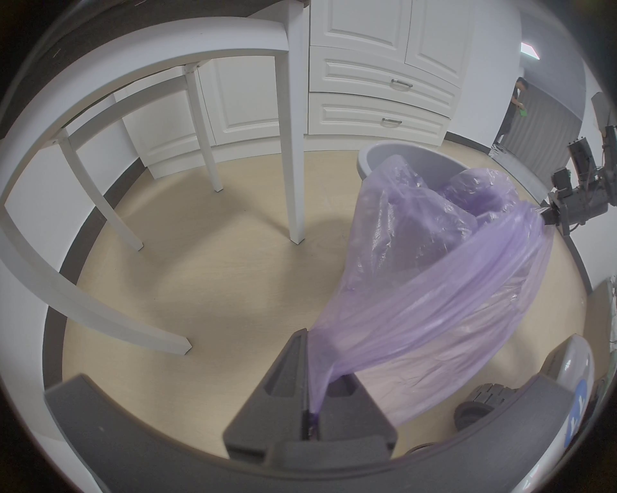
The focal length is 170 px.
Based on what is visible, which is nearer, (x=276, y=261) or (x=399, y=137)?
(x=276, y=261)

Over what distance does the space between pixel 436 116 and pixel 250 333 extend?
3.872ft

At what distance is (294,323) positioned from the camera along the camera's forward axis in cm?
28.9

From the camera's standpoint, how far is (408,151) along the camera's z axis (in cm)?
22.1

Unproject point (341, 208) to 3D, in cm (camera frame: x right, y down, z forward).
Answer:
(9.7, -11.5, 47.9)

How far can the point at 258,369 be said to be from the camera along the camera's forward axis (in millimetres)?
235

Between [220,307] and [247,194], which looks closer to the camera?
[220,307]

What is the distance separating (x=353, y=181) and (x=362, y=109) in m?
0.36

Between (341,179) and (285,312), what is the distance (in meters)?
0.49

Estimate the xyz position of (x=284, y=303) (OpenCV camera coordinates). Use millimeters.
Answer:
(-45, 108, 312)

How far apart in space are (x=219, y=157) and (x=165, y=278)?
0.59m

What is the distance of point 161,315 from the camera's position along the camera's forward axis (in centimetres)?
27.6

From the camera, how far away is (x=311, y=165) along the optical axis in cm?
63.5

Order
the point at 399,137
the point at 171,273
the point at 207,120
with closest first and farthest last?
the point at 171,273, the point at 207,120, the point at 399,137

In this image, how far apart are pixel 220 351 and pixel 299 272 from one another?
0.22 meters

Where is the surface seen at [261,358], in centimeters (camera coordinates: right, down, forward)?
(-8.0, 19.2, 24.7)

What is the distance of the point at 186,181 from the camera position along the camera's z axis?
1.917 feet

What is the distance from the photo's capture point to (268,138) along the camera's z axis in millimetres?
641

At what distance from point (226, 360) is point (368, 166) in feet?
1.19

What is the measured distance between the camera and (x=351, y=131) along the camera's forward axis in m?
0.66

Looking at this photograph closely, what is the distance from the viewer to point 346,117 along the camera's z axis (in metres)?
0.60

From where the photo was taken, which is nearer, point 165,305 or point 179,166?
point 165,305

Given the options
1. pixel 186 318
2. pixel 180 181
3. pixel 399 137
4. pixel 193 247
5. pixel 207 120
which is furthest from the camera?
pixel 399 137
